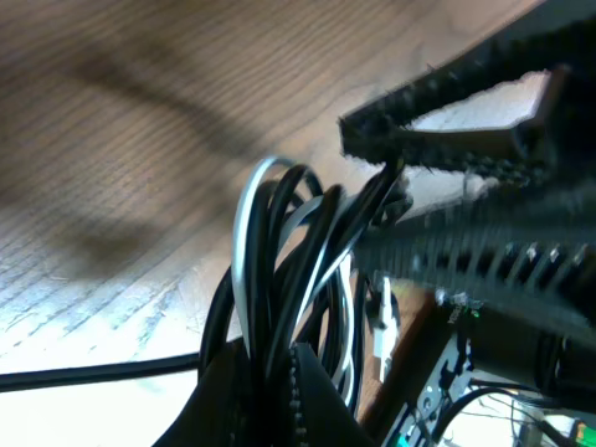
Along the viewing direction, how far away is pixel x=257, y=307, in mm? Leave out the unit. 87
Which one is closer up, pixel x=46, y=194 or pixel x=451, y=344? pixel x=46, y=194
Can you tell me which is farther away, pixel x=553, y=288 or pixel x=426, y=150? pixel x=426, y=150
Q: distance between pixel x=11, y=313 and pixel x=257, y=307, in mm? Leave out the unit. 114
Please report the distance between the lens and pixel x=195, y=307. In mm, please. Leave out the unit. 200
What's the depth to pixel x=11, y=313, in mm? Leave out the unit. 142
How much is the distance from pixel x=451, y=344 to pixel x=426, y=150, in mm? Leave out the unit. 259
